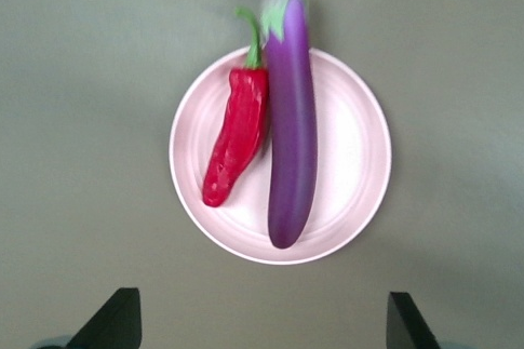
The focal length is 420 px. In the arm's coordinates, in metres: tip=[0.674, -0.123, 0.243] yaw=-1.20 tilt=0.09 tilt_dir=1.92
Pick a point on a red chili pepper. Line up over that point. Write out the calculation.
Red chili pepper: pixel (242, 133)
Where the gripper would land: (300, 209)
Error right in the image ≈ -0.048 m
Error up in the image ≈ 0.067 m
Image right, in the arm's axes = (cos(yaw), sin(yaw)) = (cos(-1.20), sin(-1.20)) = (0.362, -0.932)
Image up, in the arm's axes = (-sin(yaw), cos(yaw)) = (0.932, 0.362)
Move = error right × image right + error up × image up = -0.048 × (0.362, -0.932) + 0.067 × (0.932, 0.362) = (0.045, 0.069) m
New position = tip + move = (0.674, -0.123) + (0.045, 0.069) = (0.719, -0.054) m
Distance to move = √(0.045² + 0.069²) = 0.082 m
Lined up before moving (within 0.02 m)? 0.082 ≥ 0.02, so no
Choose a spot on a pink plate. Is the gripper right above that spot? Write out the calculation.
Pink plate: pixel (353, 174)
Where the gripper would land: (300, 209)
Error right in the image ≈ 0.048 m
Error up in the image ≈ 0.026 m
Image right, in the arm's axes = (cos(yaw), sin(yaw)) = (cos(-1.20), sin(-1.20)) = (0.362, -0.932)
Image up, in the arm's axes = (-sin(yaw), cos(yaw)) = (0.932, 0.362)
Move = error right × image right + error up × image up = 0.048 × (0.362, -0.932) + 0.026 × (0.932, 0.362) = (0.042, -0.035) m
New position = tip + move = (0.674, -0.123) + (0.042, -0.035) = (0.716, -0.158) m
Distance to move = √(0.042² + (-0.035)²) = 0.055 m
Lined up (within 0.02 m)? 0.055 ≥ 0.02, so no
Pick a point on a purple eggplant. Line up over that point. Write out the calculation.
Purple eggplant: pixel (283, 1)
Where the gripper would land: (300, 209)
Error right in the image ≈ -0.007 m
Error up in the image ≈ 0.166 m
Image right, in the arm's axes = (cos(yaw), sin(yaw)) = (cos(-1.20), sin(-1.20)) = (0.362, -0.932)
Image up, in the arm's axes = (-sin(yaw), cos(yaw)) = (0.932, 0.362)
Move = error right × image right + error up × image up = -0.007 × (0.362, -0.932) + 0.166 × (0.932, 0.362) = (0.152, 0.067) m
New position = tip + move = (0.674, -0.123) + (0.152, 0.067) = (0.826, -0.056) m
Distance to move = √(0.152² + 0.067²) = 0.166 m
Lined up before moving (within 0.02 m)? 0.166 ≥ 0.02, so no
